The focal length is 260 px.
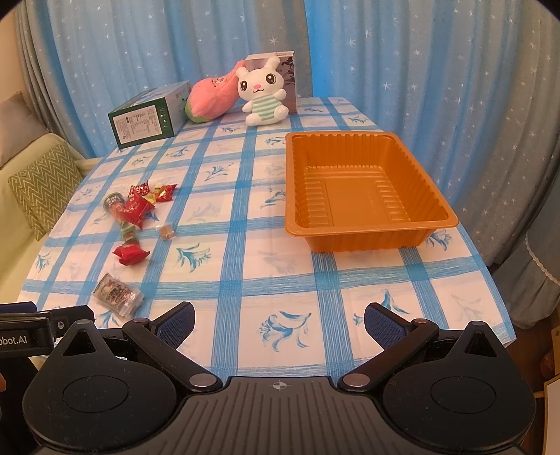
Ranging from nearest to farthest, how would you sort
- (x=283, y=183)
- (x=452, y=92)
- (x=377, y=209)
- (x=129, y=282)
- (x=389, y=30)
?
(x=129, y=282), (x=377, y=209), (x=283, y=183), (x=389, y=30), (x=452, y=92)

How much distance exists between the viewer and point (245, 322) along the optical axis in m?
0.285

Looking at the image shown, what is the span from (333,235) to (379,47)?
79.7 centimetres

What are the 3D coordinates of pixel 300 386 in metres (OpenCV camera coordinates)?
(0.005, 0.034, 0.055)

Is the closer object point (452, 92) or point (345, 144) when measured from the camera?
point (345, 144)

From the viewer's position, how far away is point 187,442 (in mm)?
36

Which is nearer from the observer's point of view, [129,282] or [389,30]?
[129,282]

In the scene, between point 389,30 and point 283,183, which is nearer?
point 283,183

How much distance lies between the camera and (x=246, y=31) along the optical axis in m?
0.735

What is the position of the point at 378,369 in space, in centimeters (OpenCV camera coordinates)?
(2.6, 3.4, 6.0)

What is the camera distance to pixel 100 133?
1149mm

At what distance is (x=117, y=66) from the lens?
33.25 inches

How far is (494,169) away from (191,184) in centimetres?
122.9

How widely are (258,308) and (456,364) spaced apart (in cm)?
25.7

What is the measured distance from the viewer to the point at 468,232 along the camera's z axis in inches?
44.97

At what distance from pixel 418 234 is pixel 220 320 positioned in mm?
266

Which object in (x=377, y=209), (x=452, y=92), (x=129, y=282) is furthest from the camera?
(x=452, y=92)

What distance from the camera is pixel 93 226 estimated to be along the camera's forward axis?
43.3 cm

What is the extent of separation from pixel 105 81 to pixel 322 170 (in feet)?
4.083

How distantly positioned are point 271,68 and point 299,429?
73.4cm

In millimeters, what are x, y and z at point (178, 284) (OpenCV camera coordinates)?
(-133, 55, 328)

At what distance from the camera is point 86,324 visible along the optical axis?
71 millimetres

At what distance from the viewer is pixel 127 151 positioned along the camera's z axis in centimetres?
66.1
